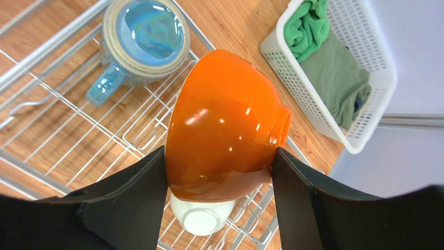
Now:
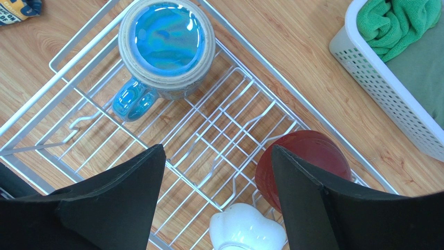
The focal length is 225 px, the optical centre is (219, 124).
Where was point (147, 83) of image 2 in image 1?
[132, 71]
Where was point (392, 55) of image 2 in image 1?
[301, 59]
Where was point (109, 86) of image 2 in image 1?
[54, 69]
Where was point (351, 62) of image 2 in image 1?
[276, 62]
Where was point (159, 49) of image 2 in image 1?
[143, 41]
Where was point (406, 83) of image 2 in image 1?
[309, 80]
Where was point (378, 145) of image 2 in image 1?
[291, 126]
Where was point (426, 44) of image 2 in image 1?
[321, 53]
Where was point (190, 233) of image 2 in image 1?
hidden
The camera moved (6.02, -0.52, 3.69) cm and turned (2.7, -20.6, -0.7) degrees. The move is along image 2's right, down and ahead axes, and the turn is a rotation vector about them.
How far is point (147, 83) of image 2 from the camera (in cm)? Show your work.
In image 1: (132, 71)
Lens distortion: small
With the camera's turn undone = (132, 71) rotated by (-2.7, 20.6, 0.7) degrees = (218, 85)
Parallax in x = 218 − 147 = 71 px
Pixels from centre = 218 − 219 = -1 px
Depth = (focal length × move right − pixels from centre × move ahead) ÷ parallax = (225 × 6.02 − (-1) × 3.69) ÷ 71 = (1354.5 − (-3.69)) ÷ 71 = 1358.19 ÷ 71 = 19.1 cm
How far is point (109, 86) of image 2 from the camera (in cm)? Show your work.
In image 1: (54, 69)
Lens distortion: small
With the camera's turn undone = (54, 69) rotated by (-2.7, 20.6, 0.7) degrees = (157, 87)
Parallax in x = 157 − 109 = 48 px
Pixels from centre = 157 − 219 = -62 px
Depth = (focal length × move right − pixels from centre × move ahead) ÷ parallax = (225 × 6.02 − (-62) × 3.69) ÷ 48 = (1354.5 − (-228.78)) ÷ 48 = 1583.28 ÷ 48 = 33.0 cm
